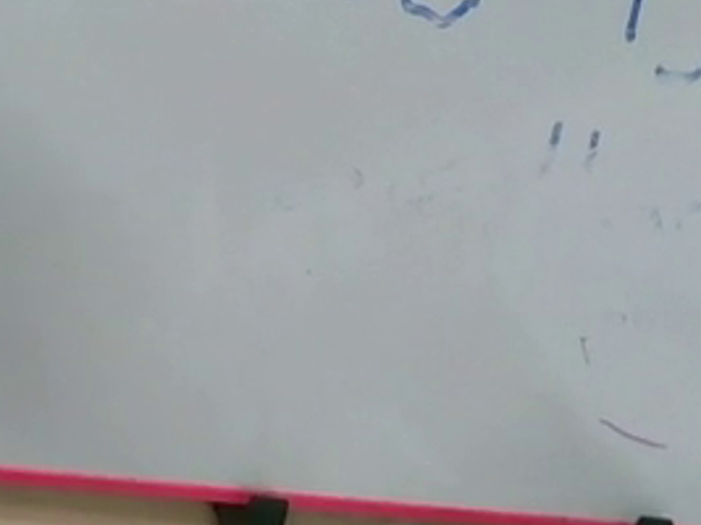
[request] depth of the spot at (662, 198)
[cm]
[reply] about 38.9 cm
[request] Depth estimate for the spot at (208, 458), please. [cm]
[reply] about 37.0 cm
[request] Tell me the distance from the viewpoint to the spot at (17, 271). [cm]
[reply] about 33.3 cm
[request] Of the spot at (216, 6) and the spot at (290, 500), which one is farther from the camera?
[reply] the spot at (290, 500)
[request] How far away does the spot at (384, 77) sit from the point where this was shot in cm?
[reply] about 34.8 cm
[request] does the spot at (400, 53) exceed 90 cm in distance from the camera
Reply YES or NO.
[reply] NO
